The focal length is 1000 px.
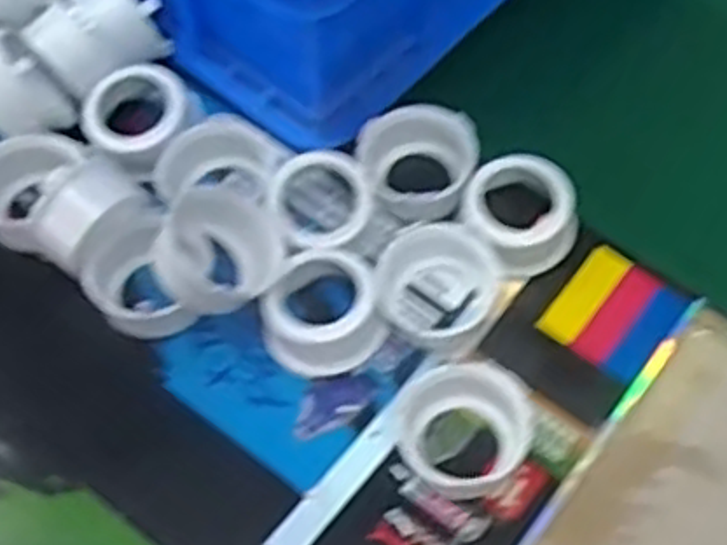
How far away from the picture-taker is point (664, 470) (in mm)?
418

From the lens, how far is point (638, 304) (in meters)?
0.455

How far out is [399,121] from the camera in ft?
1.577

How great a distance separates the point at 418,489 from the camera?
0.419m

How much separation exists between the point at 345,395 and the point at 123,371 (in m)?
0.098

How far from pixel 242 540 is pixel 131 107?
0.752 feet

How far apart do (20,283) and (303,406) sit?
0.148 m

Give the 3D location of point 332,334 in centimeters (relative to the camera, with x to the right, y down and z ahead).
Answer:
(-1.2, 2.7, 43.6)

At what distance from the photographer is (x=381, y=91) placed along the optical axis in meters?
0.518

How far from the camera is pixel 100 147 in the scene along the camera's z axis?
0.479 m

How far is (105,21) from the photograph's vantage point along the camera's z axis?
500 mm

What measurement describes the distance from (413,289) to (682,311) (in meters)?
0.125

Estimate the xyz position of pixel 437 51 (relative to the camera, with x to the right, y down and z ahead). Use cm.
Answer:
(4.1, -11.7, 53.3)

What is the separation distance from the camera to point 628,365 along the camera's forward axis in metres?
0.440

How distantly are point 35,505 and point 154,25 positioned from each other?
0.237 meters

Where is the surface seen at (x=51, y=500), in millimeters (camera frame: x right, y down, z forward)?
(-126, 93, 417)

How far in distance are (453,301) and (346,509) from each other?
0.108m

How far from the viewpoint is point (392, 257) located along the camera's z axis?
17.71 inches
